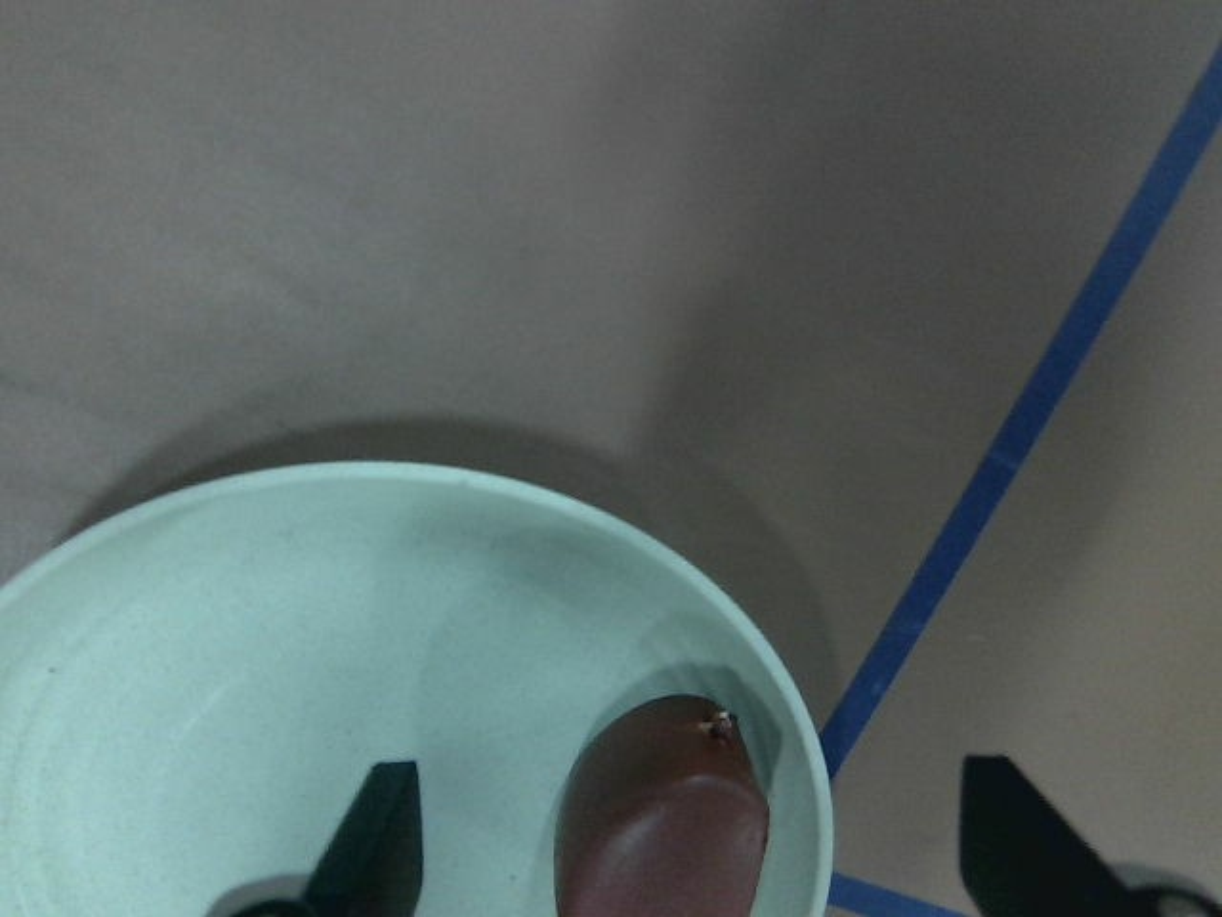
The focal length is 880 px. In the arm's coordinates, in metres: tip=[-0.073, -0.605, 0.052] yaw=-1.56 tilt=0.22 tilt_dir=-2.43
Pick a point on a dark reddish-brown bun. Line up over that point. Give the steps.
Dark reddish-brown bun: at (663, 822)
Spot straight below the gripper: (641, 659)
Gap right in the image ≈ -0.001 m
Gap up in the image ≈ -0.018 m
Image right, in the arm's axes = (cos(yaw), sin(yaw)) = (cos(-1.56), sin(-1.56)) = (0.011, -1.000)
Image up, in the arm's axes = (-sin(yaw), cos(yaw)) = (1.000, 0.011)
Move = gap right × image right + gap up × image up = -0.001 × (0.011, -1.000) + (-0.018) × (1.000, 0.011) = (-0.018, 0.001) m
Goal = tip + move = (-0.073, -0.605) + (-0.018, 0.001) = (-0.091, -0.604) m
Distance to move = √((-0.018)² + 0.001²) = 0.018 m
Lined up already (within 0.02 m)? 0.018 < 0.02, so yes
